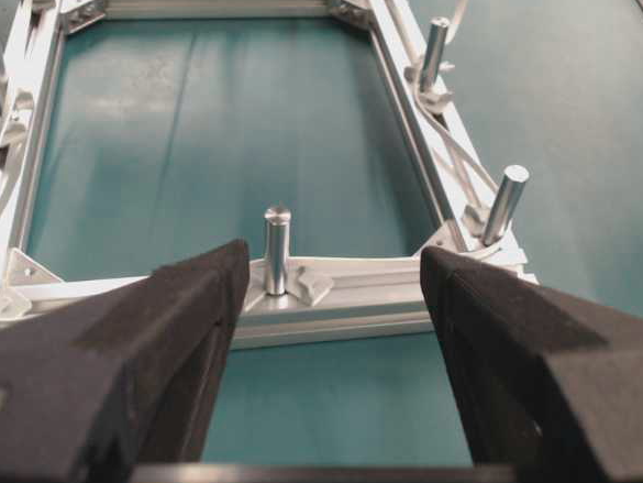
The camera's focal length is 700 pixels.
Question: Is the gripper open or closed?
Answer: Open

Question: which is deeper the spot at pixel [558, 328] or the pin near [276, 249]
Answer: pin near [276, 249]

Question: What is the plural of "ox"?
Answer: Oxen

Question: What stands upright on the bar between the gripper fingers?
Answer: A metal pin

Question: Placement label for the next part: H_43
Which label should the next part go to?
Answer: The next part should go to H_43.

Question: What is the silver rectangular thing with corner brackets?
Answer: A metal frame

